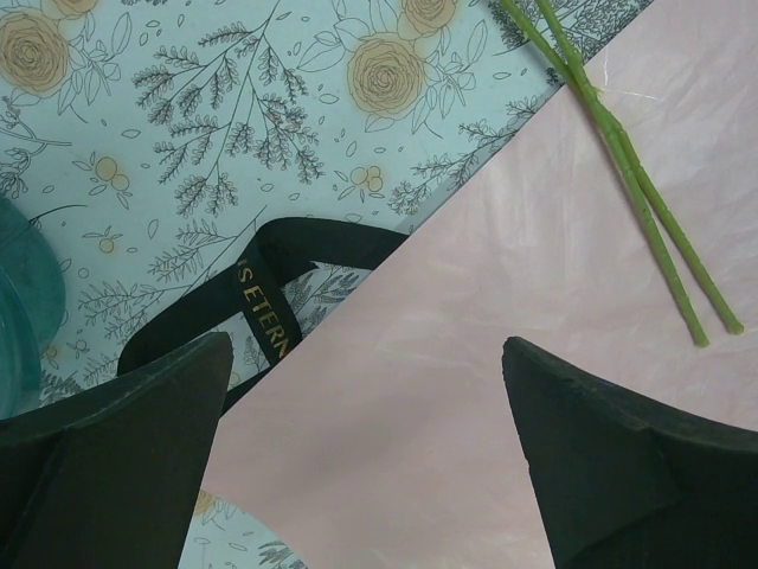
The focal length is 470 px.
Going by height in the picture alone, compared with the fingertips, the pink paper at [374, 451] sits lower.
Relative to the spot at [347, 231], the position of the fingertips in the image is lower.
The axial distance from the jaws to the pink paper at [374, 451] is 1.0 inches.
